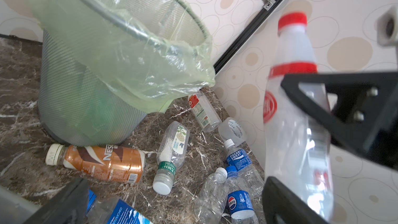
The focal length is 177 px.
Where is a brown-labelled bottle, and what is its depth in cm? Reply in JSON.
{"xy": [103, 161], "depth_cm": 31.1}
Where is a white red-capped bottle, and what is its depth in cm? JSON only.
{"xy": [293, 120], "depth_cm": 17.4}
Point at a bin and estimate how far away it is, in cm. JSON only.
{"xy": [87, 107], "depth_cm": 27.0}
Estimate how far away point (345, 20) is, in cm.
58.0
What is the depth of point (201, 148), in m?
0.551
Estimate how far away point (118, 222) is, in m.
0.264
